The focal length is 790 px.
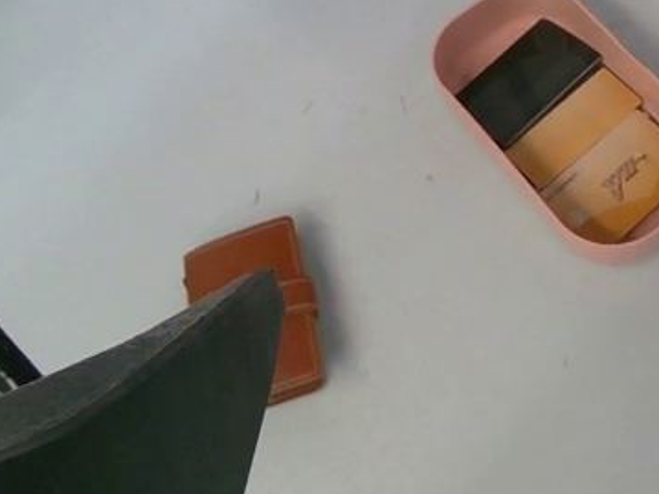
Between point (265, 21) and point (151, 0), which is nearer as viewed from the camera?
point (265, 21)

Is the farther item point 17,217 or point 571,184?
point 17,217

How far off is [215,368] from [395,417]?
350 mm

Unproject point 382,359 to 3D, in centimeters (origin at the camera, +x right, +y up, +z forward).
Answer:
(3.2, -6.5, 47.2)

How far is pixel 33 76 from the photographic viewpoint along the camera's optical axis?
639mm

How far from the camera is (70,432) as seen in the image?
0.283 ft

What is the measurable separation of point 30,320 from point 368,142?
24.5 centimetres

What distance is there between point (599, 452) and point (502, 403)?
6.0 centimetres

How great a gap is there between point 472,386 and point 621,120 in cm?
18.2

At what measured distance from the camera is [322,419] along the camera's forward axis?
0.47 m

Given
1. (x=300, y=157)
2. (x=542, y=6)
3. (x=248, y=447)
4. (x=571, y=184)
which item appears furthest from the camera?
(x=300, y=157)

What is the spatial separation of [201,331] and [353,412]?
362 millimetres

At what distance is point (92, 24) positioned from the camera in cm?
63.8

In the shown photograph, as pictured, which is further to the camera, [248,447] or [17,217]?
[17,217]

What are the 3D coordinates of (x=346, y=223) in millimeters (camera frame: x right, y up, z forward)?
(12, 15, 510)

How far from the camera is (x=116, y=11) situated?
63.6 centimetres

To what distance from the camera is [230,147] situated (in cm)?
55.9

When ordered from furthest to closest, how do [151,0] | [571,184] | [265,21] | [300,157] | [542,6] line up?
[151,0] → [265,21] → [300,157] → [542,6] → [571,184]

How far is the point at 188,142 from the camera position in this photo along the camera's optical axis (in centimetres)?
57.1

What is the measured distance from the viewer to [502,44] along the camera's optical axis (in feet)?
1.65

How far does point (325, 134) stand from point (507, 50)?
133 mm

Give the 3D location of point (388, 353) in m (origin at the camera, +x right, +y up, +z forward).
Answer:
(0.036, -0.062, 0.472)

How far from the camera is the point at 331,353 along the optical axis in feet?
1.59
